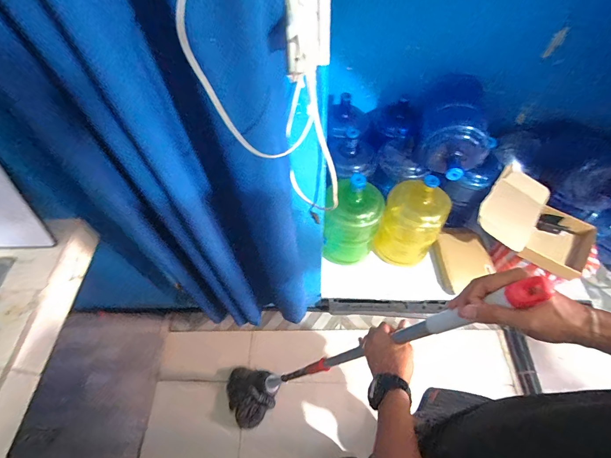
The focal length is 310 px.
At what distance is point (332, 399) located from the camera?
1361mm

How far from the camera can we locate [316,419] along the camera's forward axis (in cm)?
129.3

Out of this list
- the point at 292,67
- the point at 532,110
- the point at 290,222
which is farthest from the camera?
the point at 532,110

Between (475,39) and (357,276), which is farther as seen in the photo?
(357,276)

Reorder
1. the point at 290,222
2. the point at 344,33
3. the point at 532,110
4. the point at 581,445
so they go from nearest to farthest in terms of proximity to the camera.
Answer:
the point at 581,445, the point at 290,222, the point at 344,33, the point at 532,110

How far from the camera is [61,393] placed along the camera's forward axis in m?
1.338

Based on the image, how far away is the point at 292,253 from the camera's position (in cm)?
99.8

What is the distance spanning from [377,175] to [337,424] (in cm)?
109.0

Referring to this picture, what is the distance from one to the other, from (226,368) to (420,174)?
1238 mm

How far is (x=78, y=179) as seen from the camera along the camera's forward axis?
69.5 cm

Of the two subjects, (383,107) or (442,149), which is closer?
(442,149)

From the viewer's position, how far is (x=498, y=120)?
1.619 m

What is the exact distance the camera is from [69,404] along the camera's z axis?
132.3cm

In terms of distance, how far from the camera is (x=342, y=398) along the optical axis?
136.1cm

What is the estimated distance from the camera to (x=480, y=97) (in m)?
1.533

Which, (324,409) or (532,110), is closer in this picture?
(324,409)

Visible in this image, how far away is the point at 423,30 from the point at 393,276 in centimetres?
102.0

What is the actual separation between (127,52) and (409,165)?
1.131 m

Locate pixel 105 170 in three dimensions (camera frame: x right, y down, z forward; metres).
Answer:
(-0.421, -0.123, 0.649)

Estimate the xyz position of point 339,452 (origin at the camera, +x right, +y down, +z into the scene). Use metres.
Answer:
(0.138, 0.894, 1.235)

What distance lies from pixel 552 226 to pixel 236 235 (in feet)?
4.285

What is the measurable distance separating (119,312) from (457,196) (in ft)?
5.520

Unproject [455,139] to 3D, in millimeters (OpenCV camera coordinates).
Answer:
(553, -328, 1138)
